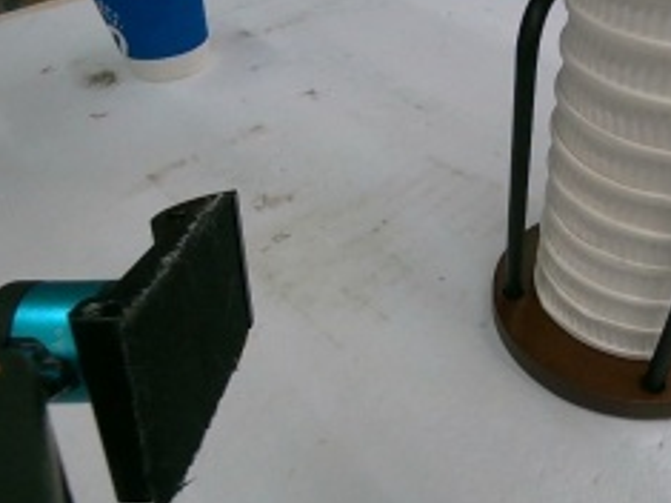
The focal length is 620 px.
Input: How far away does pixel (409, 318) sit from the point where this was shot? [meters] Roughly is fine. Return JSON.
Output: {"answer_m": 0.26}
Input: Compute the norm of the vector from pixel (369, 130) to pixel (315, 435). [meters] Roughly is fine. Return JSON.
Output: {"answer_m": 0.21}
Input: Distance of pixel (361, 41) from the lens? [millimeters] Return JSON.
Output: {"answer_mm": 468}
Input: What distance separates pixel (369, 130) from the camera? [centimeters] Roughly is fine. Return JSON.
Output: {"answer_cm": 37}
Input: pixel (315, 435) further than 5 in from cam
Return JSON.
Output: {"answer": true}
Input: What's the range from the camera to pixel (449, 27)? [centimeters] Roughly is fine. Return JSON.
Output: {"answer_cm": 47}
